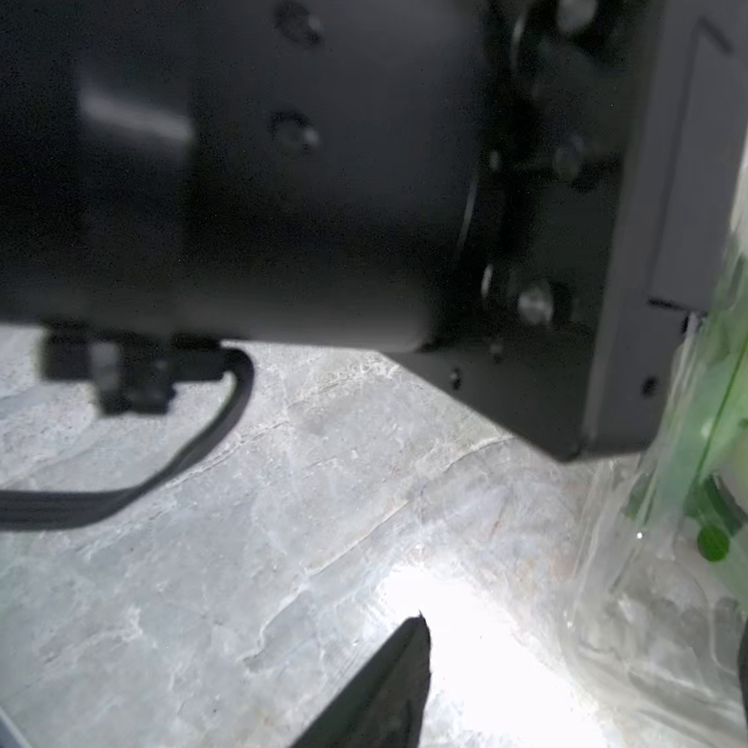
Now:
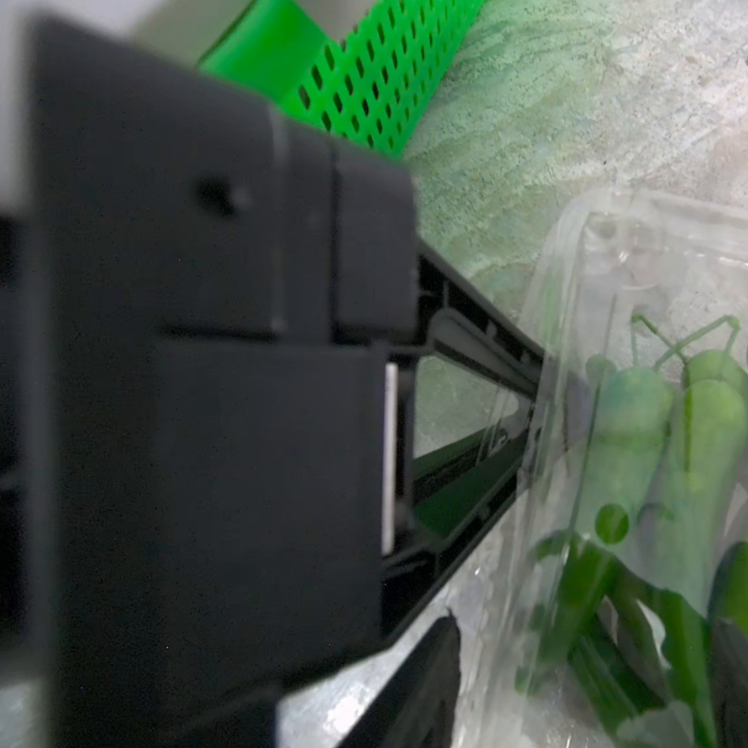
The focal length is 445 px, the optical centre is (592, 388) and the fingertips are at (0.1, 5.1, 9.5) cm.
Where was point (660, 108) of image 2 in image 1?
out of view
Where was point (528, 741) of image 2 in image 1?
[629, 573]
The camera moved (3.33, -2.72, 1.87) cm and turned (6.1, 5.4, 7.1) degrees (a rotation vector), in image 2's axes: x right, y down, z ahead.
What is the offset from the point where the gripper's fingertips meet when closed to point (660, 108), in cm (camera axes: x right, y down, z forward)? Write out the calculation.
Match in image 1: out of view, so can't triangulate
Estimated depth ~ 21.7 cm
Right of the camera ~ 3.4 cm
Down from the camera ~ -12.8 cm
From the fingertips = (right, down, depth) - fingertips = (3.4, -12.8, 21.7) - (0.1, 5.1, 9.5) = (3.3, -17.9, 12.2) cm
Is that point where the fingertips would close? no
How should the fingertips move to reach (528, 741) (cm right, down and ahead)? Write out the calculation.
Match in image 1: (629, 573)
Lens distortion: small
Without the rotation = (629, 573) rotated by (-6.1, -5.4, -7.1) degrees = (614, 626)
Disparity in y = 626 - 741 = -115 px
Pixels from centre = 626 - 388 = 238 px
Depth = (focal length * move down - pixels from centre * move ahead) / disparity = (445 * (-2.72) - 238 * 1.87) / (-115) = (-1210.4 - 445.06) / (-115) = -1655.46 / (-115) = 14.4 cm
Right of the camera ~ -2.1 cm
Down from the camera ~ 10.7 cm
From the fingertips = (right, down, depth) - fingertips = (-2.1, 10.7, 14.4) - (0.1, 5.1, 9.5) = (-2.2, 5.6, 4.9) cm
Is that point where the fingertips would close? no
